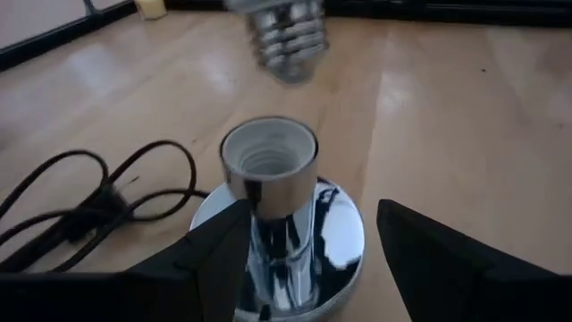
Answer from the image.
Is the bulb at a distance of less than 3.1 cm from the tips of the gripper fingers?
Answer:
No
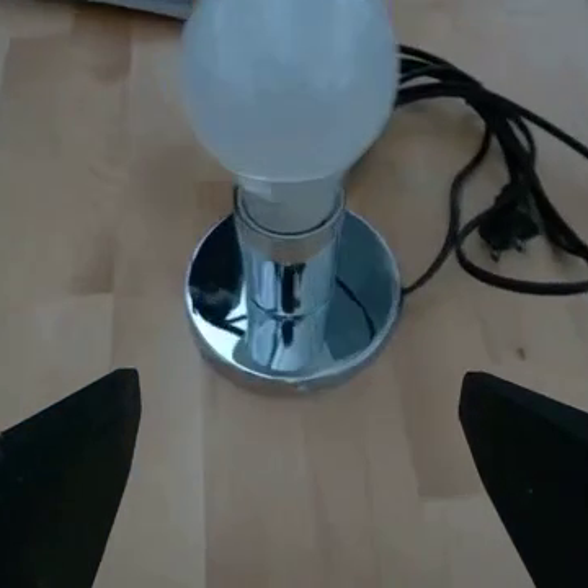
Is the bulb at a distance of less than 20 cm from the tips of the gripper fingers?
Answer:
Yes
